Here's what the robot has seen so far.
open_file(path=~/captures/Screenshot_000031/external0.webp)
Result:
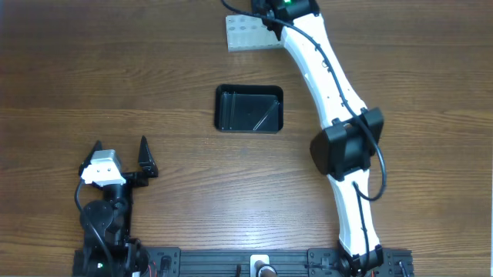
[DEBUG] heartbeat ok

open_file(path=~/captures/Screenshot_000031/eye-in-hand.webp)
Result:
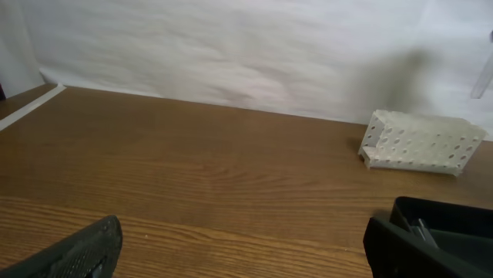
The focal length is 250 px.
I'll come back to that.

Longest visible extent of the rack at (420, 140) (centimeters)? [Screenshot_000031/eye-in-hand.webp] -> About 18.8 cm.
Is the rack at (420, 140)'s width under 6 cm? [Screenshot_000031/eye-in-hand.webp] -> No.
